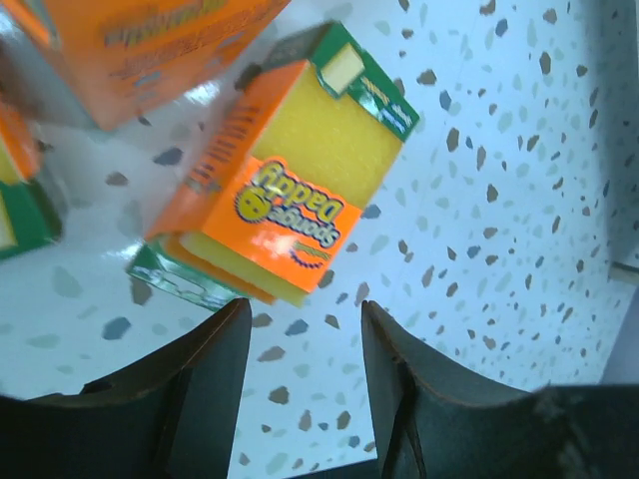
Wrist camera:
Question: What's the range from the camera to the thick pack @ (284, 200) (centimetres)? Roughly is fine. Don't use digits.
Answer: eighteen centimetres

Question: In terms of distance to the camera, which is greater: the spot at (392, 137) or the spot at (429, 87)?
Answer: the spot at (429, 87)

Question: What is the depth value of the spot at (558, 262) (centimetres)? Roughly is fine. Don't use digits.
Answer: forty-six centimetres

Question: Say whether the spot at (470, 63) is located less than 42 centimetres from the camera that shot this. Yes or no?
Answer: yes

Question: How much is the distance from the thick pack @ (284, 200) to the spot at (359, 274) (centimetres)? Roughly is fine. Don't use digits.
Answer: fourteen centimetres

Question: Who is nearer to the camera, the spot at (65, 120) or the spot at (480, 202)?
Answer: the spot at (65, 120)

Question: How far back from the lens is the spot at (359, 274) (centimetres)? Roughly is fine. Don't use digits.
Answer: thirty-one centimetres

